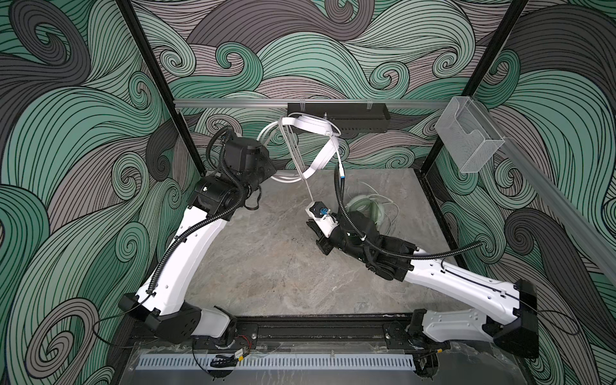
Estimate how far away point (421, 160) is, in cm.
126.2
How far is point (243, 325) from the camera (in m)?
0.762
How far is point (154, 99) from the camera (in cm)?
89.9
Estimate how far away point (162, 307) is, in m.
0.370
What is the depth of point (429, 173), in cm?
127.3
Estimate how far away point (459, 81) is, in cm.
94.2
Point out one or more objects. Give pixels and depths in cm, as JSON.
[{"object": "black base mounting rail", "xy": [307, 332], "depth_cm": 76.3}, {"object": "white slotted cable duct", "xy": [394, 361], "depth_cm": 70.9}]
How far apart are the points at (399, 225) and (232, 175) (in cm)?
82.4
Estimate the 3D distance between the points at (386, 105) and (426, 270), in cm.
71.7
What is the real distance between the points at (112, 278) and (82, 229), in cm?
18.7
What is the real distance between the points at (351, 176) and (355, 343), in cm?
75.4
